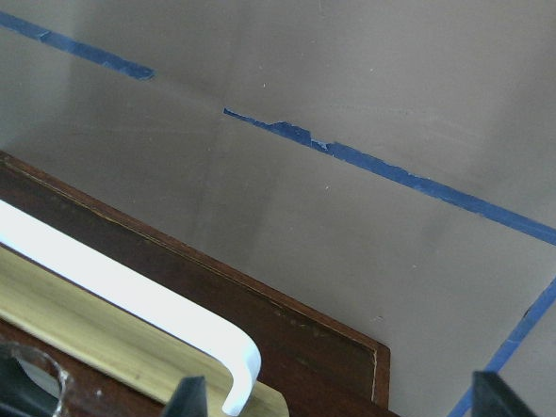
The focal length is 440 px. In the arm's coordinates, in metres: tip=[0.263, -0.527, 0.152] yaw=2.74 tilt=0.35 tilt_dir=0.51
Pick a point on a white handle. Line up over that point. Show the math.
White handle: at (124, 287)
Going straight down, the gripper lands at: (368, 226)
Error right in the picture ≈ -0.080 m
Error up in the picture ≈ 0.032 m (as if seen from straight overhead; perspective puts the point's pixel below the landing spot)
Picture right, in the arm's axes = (cos(yaw), sin(yaw)) = (cos(2.74), sin(2.74)) = (-0.920, 0.391)
Picture up, in the arm's axes = (-sin(yaw), cos(yaw)) = (-0.391, -0.920)
Move = error right × picture right + error up × picture up = -0.080 × (-0.920, 0.391) + 0.032 × (-0.391, -0.920) = (0.061, -0.061) m
New position = tip + move = (0.263, -0.527) + (0.061, -0.061) = (0.324, -0.588) m
Distance to move = √(0.061² + (-0.061)²) = 0.086 m
Lined up to begin with (within 0.02 m)? 0.086 ≥ 0.02, so no
